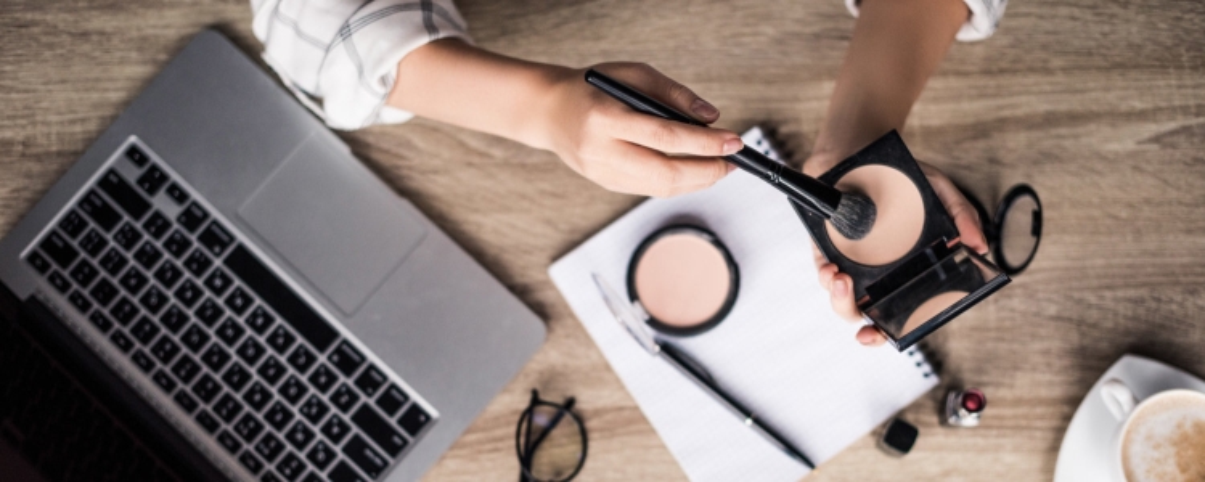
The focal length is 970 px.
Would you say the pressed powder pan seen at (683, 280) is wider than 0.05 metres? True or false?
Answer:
True
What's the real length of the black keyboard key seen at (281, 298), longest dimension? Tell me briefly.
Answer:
Probably 0.090 metres.
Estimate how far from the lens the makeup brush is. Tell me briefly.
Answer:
Around 0.475 metres.
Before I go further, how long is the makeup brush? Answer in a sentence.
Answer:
It's 0.160 metres long.
